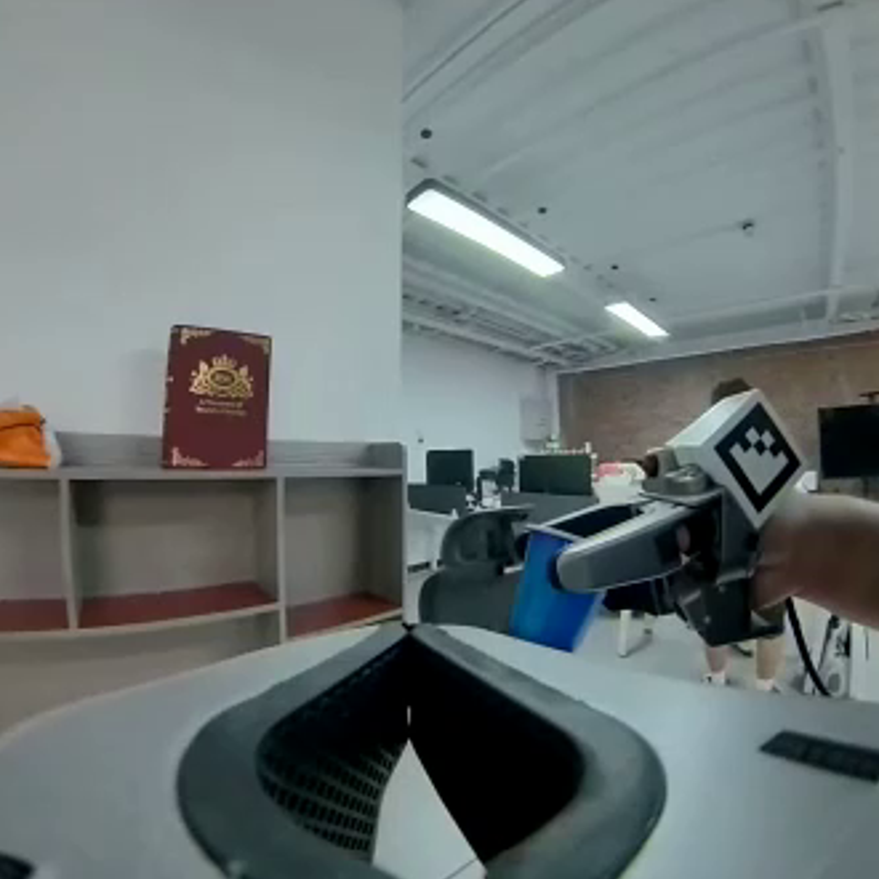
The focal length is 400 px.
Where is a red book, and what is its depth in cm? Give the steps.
Pixel: (217, 371)
Endpoints: (167, 396), (268, 400)
Size in pixels = sqrt((268 - 167)^2 + (400 - 396)^2) = 101 px
Physical size ≈ 15.8 cm
Distance from the camera = focal length * physical size / size in pixels = 400 * 15.8 / 101 = 62.6 cm
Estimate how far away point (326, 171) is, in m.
0.853
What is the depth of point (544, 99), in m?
1.527
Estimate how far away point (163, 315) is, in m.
0.631
